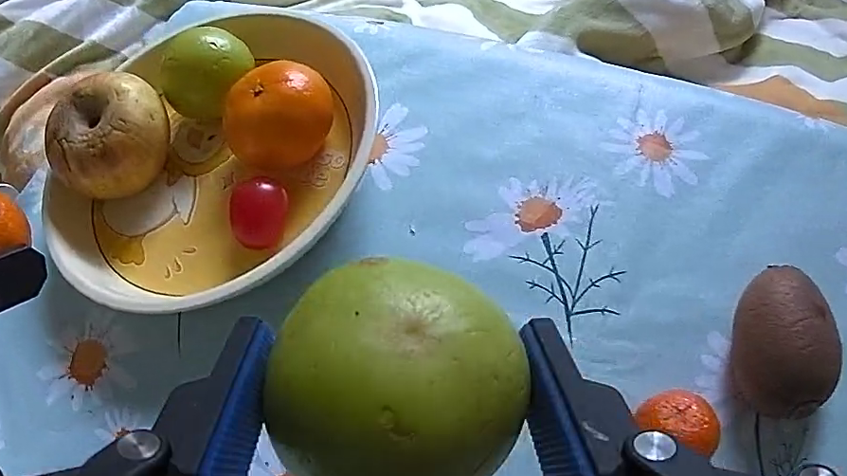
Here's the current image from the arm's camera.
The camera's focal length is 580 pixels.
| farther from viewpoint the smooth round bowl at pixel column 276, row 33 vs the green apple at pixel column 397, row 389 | The smooth round bowl. |
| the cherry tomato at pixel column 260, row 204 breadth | 1.1 inches. |
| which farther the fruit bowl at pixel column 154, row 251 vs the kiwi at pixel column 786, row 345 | The fruit bowl. |
